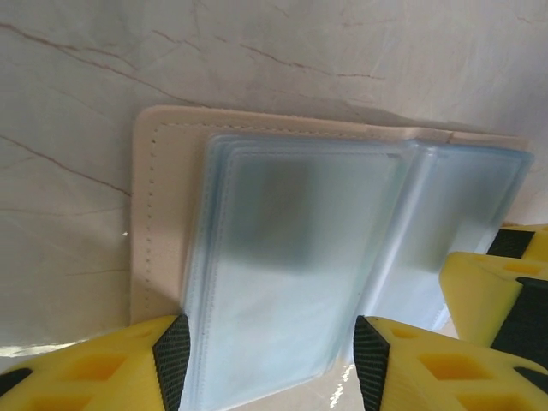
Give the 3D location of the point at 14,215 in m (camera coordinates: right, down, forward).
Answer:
(-0.051, 0.002, 0.066)

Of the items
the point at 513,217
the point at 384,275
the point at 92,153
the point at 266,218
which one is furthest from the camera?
the point at 513,217

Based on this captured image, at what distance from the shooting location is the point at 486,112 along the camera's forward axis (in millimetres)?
123

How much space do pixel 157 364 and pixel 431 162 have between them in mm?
98

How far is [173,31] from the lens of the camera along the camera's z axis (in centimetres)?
6.4

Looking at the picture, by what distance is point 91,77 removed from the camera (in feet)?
0.20

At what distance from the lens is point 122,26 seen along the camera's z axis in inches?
2.37

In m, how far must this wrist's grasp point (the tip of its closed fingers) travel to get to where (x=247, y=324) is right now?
0.01

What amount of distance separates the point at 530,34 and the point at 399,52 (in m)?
0.06

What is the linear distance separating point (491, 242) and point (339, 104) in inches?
4.74

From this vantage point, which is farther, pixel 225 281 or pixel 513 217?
pixel 513 217

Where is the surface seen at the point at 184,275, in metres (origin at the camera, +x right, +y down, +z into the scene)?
(-0.022, 0.018, 0.088)

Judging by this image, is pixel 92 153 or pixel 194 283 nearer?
pixel 92 153

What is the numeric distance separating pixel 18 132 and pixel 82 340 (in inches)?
2.17

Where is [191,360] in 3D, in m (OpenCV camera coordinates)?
(-0.023, 0.045, 0.098)

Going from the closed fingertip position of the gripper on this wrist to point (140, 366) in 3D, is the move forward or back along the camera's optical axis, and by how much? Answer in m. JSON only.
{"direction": "back", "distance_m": 0.029}

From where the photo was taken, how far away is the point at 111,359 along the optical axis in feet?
0.23

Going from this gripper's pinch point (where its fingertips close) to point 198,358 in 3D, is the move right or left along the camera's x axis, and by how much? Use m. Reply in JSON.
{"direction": "left", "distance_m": 0.022}

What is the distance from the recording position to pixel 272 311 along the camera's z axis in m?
0.10

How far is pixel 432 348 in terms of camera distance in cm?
7.0

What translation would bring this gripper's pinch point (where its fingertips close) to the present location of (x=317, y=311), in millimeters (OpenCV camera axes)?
(16, 1, 22)

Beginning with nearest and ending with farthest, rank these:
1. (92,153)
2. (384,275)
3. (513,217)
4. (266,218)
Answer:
(92,153)
(266,218)
(384,275)
(513,217)

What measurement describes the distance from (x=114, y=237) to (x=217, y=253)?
2.5 cm

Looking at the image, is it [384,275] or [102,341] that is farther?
[384,275]

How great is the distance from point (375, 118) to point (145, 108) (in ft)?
0.21

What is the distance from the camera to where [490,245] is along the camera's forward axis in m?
0.16

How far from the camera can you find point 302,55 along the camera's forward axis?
79 mm
